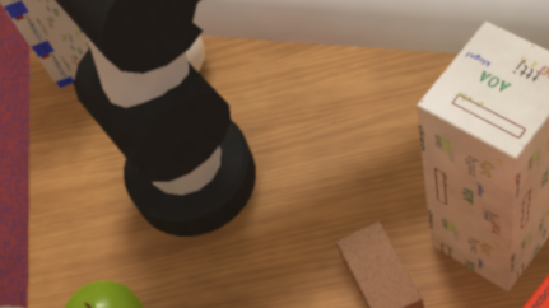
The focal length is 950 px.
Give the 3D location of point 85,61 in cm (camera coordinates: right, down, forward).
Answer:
(-13.1, -6.4, 66.1)

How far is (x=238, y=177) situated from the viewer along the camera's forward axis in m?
0.73

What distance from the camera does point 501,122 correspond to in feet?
1.74

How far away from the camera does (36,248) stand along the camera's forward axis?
77.1 centimetres

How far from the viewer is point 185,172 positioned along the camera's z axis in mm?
679

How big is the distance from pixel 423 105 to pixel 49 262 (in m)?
0.36

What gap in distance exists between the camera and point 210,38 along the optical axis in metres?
0.85

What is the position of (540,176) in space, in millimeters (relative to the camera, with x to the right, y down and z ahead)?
(160, 14, 580)

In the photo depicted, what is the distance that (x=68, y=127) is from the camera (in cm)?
82.8

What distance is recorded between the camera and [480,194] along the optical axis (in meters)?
0.58

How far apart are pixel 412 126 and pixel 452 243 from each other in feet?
0.40

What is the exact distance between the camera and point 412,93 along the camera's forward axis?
2.551 feet
